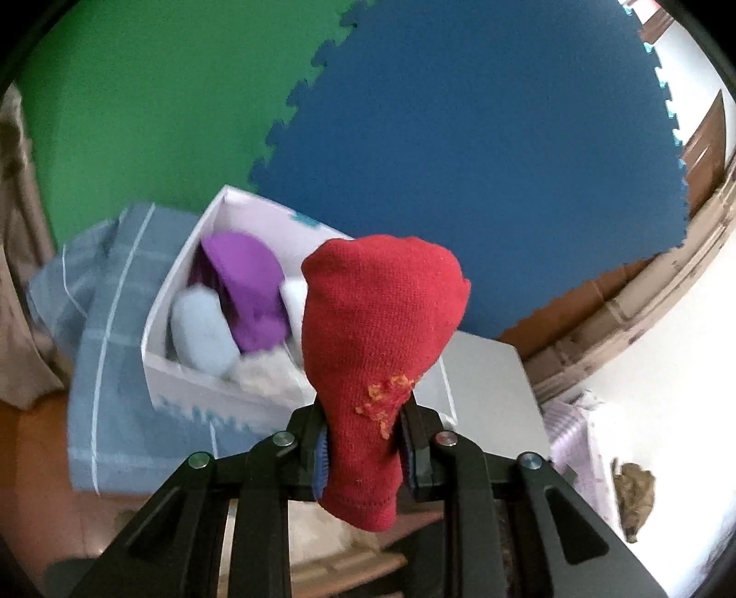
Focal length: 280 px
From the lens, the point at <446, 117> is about 34.3 centimetres away.
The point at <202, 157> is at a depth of 34.2 centimetres.
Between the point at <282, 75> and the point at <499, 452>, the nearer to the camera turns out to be the point at <282, 75>.
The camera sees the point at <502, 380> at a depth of 68.5 centimetres.
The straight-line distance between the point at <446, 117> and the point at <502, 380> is 63.8 centimetres.
